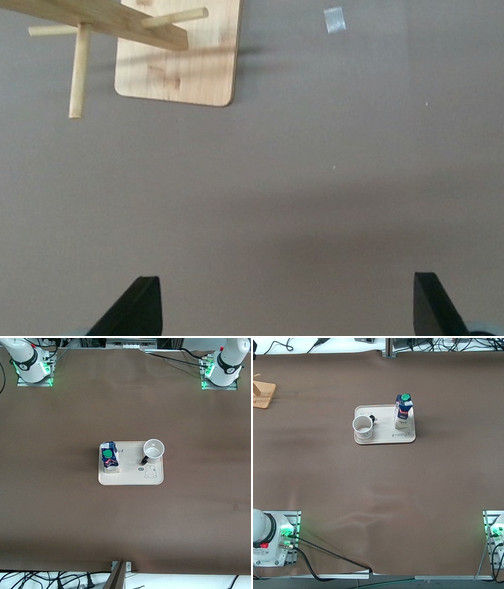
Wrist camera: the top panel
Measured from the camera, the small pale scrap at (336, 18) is 0.558 meters away.
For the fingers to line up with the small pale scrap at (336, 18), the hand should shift 0.034 meters to the right.
